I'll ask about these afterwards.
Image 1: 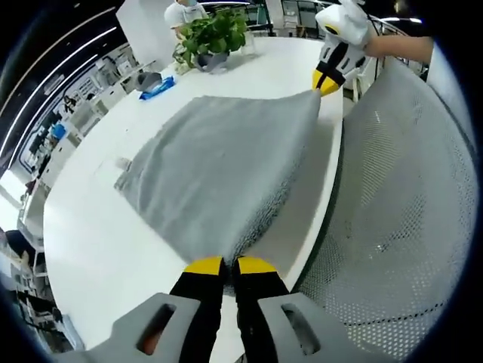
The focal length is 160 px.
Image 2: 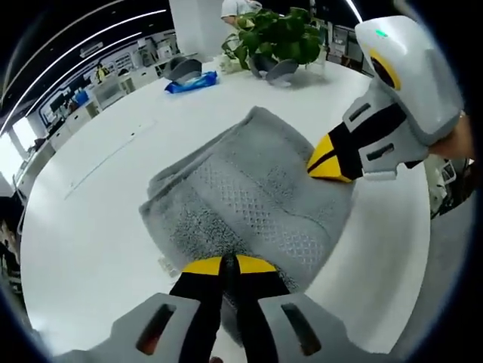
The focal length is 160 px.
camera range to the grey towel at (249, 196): 5.5 in
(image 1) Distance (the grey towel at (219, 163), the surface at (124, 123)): 20.6 in
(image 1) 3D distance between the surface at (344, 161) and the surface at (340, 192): 2.5 in
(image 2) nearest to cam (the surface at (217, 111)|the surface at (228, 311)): The surface at (228, 311)
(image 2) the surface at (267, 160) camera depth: 6.3 in
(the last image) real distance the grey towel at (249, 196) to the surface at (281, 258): 2.3 in
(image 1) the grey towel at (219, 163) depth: 9.8 in
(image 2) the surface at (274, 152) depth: 6.5 in
